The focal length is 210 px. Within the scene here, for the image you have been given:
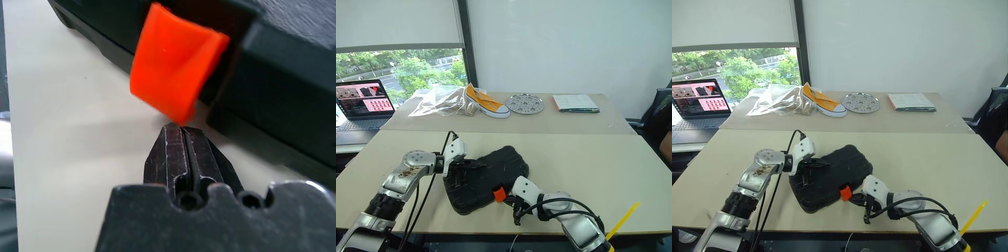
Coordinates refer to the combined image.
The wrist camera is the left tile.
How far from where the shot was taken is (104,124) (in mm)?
117

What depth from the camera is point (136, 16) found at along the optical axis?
0.263ft

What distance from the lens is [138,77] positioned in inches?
3.29

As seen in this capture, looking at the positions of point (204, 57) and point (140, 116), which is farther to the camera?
point (140, 116)

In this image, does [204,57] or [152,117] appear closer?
[204,57]

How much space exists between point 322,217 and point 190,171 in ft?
0.114

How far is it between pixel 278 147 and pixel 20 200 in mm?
122

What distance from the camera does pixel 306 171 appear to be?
8.5cm

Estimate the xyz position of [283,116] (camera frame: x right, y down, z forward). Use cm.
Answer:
(4.1, -0.3, 7.0)

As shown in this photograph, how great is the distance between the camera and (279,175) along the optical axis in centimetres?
10.3

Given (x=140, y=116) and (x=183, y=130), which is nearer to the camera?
(x=183, y=130)

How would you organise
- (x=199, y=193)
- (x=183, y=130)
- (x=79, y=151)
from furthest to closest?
(x=79, y=151) > (x=183, y=130) > (x=199, y=193)

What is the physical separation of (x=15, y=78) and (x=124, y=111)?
0.076 metres

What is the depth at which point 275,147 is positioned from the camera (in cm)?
8.4

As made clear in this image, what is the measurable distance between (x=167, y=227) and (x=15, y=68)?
0.475 feet

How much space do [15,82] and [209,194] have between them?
137 mm

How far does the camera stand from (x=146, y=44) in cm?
7.5

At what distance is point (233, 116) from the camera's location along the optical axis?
0.082m

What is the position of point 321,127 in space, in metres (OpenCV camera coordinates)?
(0.050, 0.001, 0.066)

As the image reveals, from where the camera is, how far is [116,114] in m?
0.119

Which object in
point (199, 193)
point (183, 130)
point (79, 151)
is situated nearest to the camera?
point (199, 193)

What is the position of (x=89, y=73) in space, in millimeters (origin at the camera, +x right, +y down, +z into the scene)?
(-48, -33, 132)
